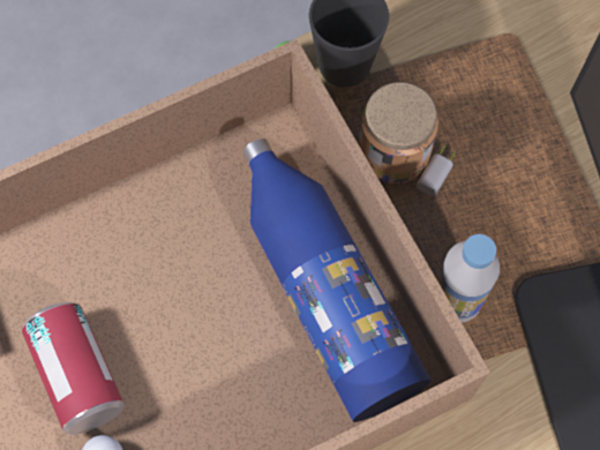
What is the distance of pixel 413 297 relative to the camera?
1.132m

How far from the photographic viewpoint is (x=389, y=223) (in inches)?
42.95

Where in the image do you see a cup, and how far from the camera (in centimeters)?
(347, 28), 126.4 centimeters

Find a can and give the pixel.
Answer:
(72, 367)

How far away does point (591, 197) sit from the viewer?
1222mm

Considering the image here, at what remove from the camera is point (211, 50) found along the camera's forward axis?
2.086m

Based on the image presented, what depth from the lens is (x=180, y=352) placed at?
1157 millimetres

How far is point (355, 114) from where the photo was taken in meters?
1.258

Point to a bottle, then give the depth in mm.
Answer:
(470, 275), 1053 mm

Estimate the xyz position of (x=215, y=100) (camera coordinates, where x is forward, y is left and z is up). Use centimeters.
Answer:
(117.0, 9.1, 13.3)

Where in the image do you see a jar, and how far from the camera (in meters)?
[398,132], 1.139 meters

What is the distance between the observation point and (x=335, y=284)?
1092 mm

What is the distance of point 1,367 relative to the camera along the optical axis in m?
1.150
